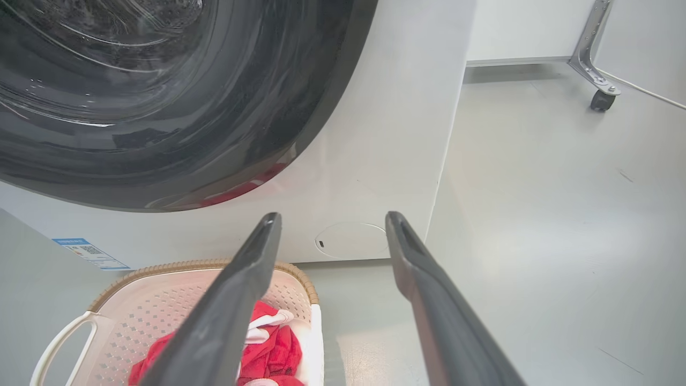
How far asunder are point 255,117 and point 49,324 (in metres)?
0.644

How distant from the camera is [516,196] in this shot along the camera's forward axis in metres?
0.565

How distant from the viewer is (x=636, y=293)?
40.6 cm

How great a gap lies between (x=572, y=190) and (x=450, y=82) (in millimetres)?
528

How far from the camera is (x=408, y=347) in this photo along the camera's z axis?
397 mm

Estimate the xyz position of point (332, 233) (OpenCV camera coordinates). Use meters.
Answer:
(-0.017, 0.029, 0.382)

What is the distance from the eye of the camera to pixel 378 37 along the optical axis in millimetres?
196

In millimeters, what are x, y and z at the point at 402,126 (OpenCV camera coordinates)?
(57, -85, 256)

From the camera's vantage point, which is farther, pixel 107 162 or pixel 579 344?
pixel 579 344

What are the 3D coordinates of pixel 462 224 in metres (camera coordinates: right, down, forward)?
(0.240, 0.023, 0.532)

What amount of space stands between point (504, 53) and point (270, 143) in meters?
0.860

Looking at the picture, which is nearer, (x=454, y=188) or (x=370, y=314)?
(x=370, y=314)

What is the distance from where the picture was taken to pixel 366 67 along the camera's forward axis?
212mm

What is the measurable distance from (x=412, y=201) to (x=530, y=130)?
0.591m

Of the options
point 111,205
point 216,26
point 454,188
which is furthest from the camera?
point 454,188

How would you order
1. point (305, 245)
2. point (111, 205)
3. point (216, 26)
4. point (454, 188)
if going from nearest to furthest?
point (216, 26) < point (111, 205) < point (305, 245) < point (454, 188)

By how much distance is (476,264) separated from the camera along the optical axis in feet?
1.554

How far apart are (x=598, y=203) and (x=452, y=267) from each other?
0.354 metres

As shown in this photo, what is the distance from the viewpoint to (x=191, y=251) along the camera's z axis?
0.405m

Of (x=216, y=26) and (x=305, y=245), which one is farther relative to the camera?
(x=305, y=245)

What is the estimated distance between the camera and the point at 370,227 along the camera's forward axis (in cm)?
37.5

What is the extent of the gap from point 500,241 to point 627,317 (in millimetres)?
209

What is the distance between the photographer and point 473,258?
48.2 cm
